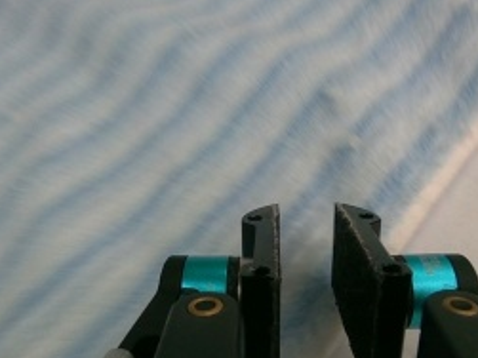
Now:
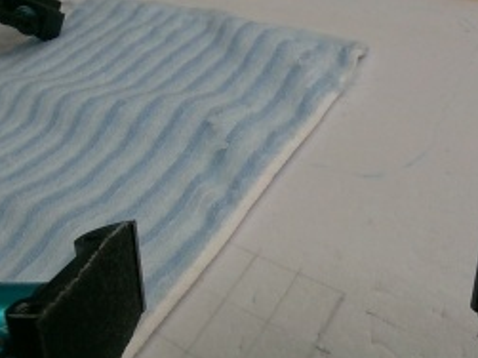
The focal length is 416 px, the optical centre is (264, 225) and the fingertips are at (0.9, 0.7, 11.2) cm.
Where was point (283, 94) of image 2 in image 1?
[438, 57]
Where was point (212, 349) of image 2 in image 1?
out of view
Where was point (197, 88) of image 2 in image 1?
[301, 27]
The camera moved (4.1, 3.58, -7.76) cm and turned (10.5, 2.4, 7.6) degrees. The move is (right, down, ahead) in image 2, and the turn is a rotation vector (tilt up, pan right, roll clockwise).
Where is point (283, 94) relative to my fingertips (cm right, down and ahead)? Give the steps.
Match in image 1: (438, 57)
Lens distortion: small
Without the rotation = (438, 57) rotated by (-10.5, -2.4, -7.6) degrees = (392, 124)
Shift in x = 392 - 283 = 109 px
Pixels from centre = 392 - 264 = 128 px
Depth = (focal length · move right - pixels from centre · move ahead) / shift = (416 · 4.1 - 128 · (-7.76)) / 109 = (1705.6 - (-993.28)) / 109 = 2698.88 / 109 = 24.8 cm
Right of the camera = (x - centre x) · depth / focal length = (283 - 264) · 24.8 / 416 = 1.1 cm
Down from the camera = (y - centre y) · depth / focal length = (94 - 225) · 24.8 / 416 = -7.8 cm
From the fingertips = (right, down, depth) - fingertips = (1.1, -7.8, 24.8) - (0.9, 0.7, 11.2) = (0.2, -8.5, 13.6) cm
Between the fingers? no
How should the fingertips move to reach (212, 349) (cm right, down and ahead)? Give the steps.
Match in image 1: out of view, so can't triangulate
Depth ≈ 14.8 cm
Right of the camera = (x - centre x) · depth / focal length = (212 - 264) · 14.8 / 416 = -1.9 cm
Down from the camera = (y - centre y) · depth / focal length = (349 - 225) · 14.8 / 416 = 4.4 cm
From the fingertips = (right, down, depth) - fingertips = (-1.9, 4.4, 14.8) - (0.9, 0.7, 11.2) = (-2.8, 3.7, 3.6) cm
Between the fingers? no
